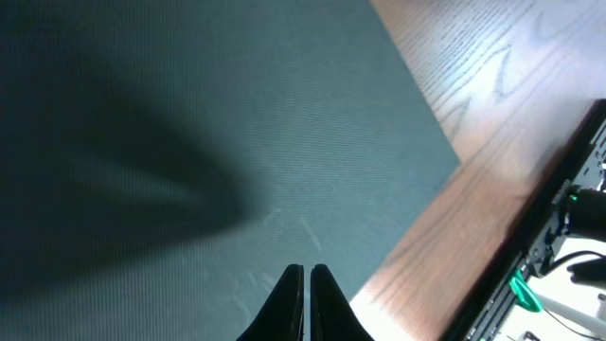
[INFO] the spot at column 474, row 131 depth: 327 millimeters
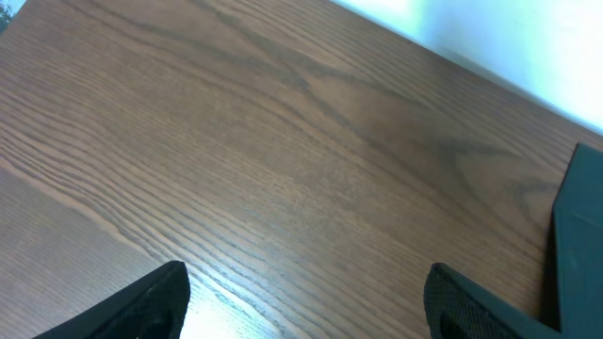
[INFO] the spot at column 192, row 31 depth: 362 millimeters
